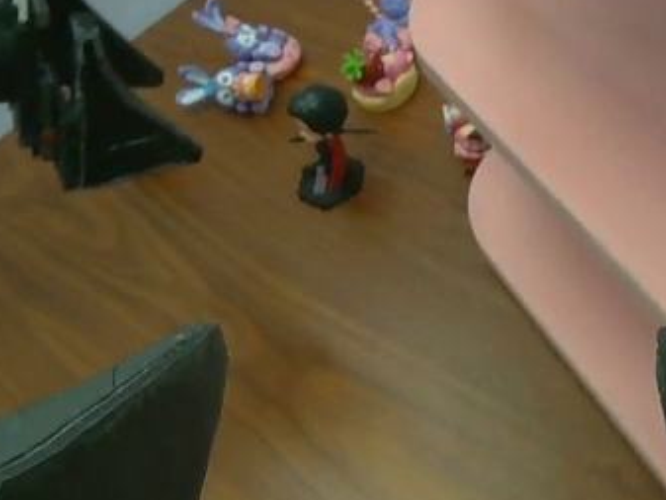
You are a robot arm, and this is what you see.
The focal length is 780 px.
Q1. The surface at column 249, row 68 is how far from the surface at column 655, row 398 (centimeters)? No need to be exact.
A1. Around 48 centimetres.

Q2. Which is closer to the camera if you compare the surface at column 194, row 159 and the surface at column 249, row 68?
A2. The surface at column 194, row 159.

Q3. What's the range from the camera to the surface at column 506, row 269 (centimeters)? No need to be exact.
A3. Around 51 centimetres.

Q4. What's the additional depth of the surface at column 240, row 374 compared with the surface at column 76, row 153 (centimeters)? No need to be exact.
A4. Around 12 centimetres.

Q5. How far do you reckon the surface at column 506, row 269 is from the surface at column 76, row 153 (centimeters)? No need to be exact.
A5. Around 27 centimetres.

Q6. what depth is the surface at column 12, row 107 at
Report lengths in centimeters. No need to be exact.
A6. Around 45 centimetres.

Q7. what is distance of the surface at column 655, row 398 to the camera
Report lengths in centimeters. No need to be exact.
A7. Around 42 centimetres.

